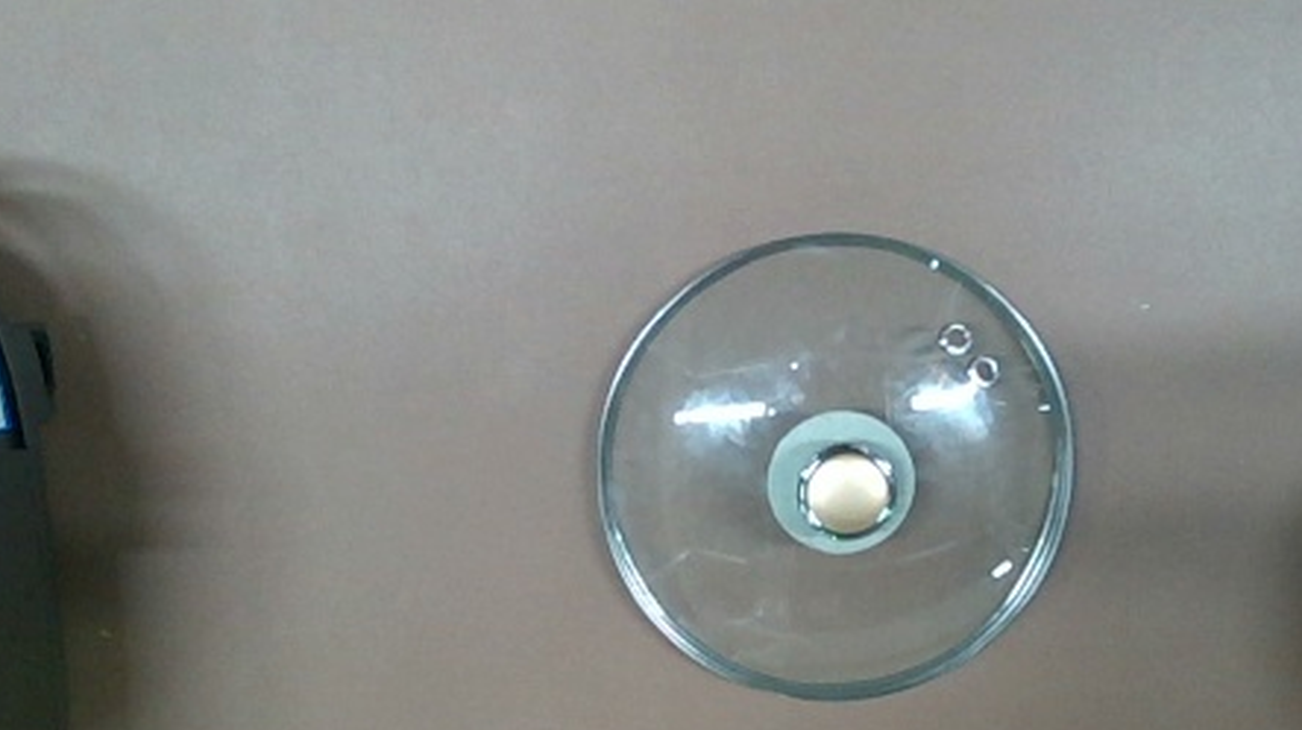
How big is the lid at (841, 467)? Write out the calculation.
Real size ≈ 24.0 cm
Opposite edges: (599, 467), (1071, 467)
Apparent size = 1071 − 599 = 472 px
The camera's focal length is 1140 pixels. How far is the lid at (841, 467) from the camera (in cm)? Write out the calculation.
Distance = focal length × real size / apparent size = 1140 × 24.0 / 472 = 58.0 cm
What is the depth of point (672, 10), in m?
0.550
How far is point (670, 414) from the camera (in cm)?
58.0
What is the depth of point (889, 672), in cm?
59.6
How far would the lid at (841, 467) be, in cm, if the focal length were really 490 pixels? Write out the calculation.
Distance = focal length × real size / apparent size = 490 × 24.0 / 472 = 24.9 cm
